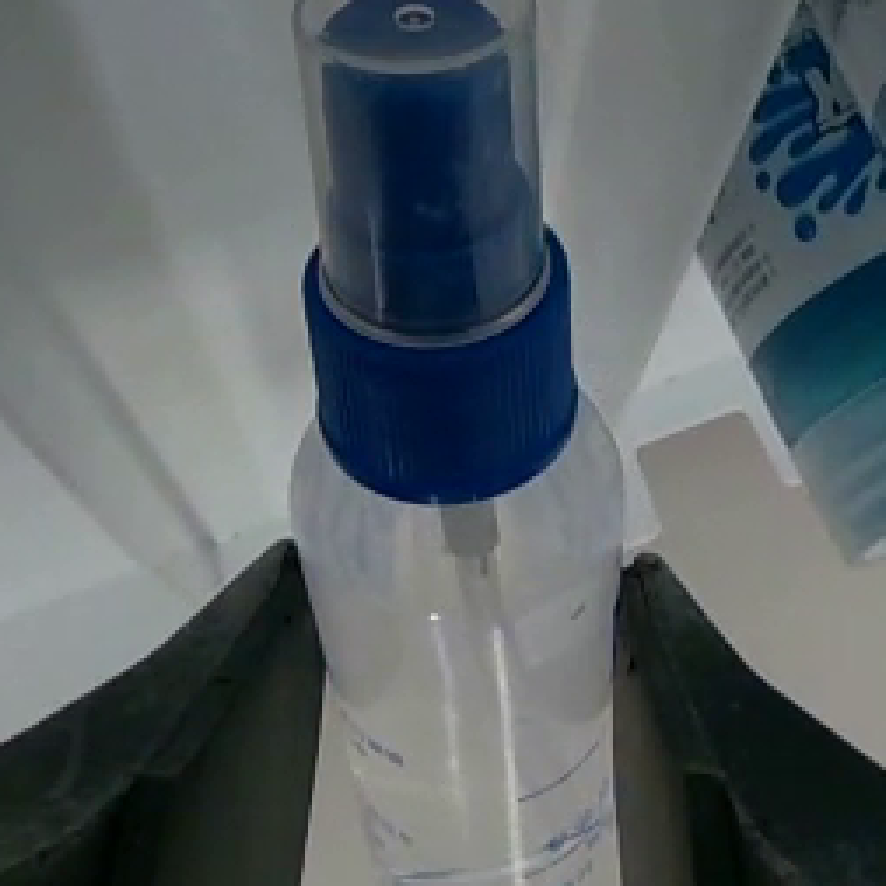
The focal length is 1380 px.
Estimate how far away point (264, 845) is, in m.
0.104
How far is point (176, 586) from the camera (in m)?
0.318
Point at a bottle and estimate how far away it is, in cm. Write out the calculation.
Pixel: (460, 523)
Edge pixels: (295, 464), (618, 464)
Span in pixels = 618 - 295 = 323 px
True span ~ 2.8 cm
Distance = focal length * true span / span in pixels = 1380 * 2.8 / 323 = 12.0 cm
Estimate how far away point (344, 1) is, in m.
0.089
